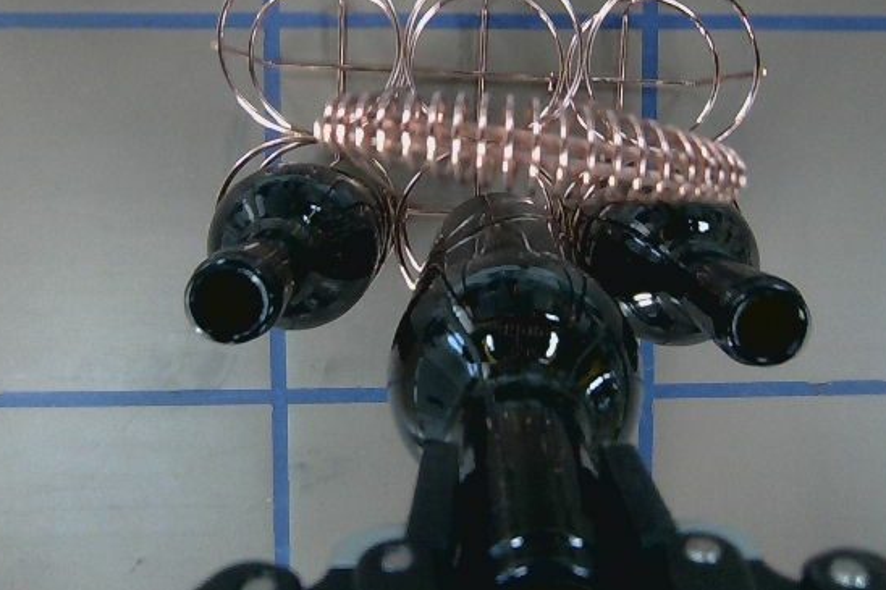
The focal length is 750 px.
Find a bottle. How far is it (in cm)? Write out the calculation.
Location: (316, 209)
Edges: (267, 166), (301, 329)
Apparent span = √((301 - 267)² + (329 - 166)²) = 167 px
Real span ≈ 6.9 cm
Distance = focal length × real span / apparent span = 750 × 6.9 / 167 = 31.0 cm
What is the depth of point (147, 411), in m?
0.482
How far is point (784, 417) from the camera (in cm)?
49.8
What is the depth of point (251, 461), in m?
0.487
